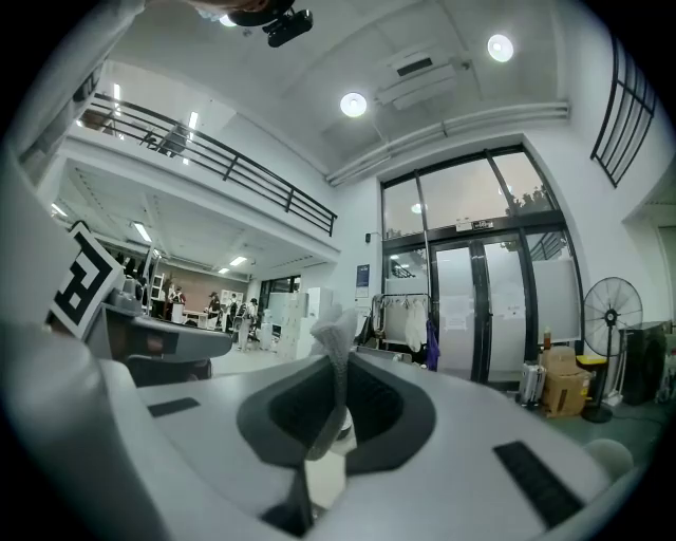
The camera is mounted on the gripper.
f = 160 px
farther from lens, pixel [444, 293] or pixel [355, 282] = Pixel [355, 282].
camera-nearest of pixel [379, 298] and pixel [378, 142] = Pixel [379, 298].
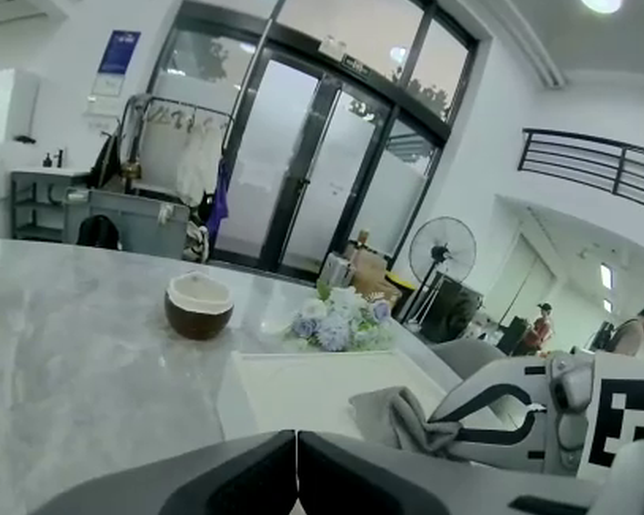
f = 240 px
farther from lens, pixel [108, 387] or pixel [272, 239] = Pixel [272, 239].
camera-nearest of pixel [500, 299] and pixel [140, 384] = Pixel [140, 384].
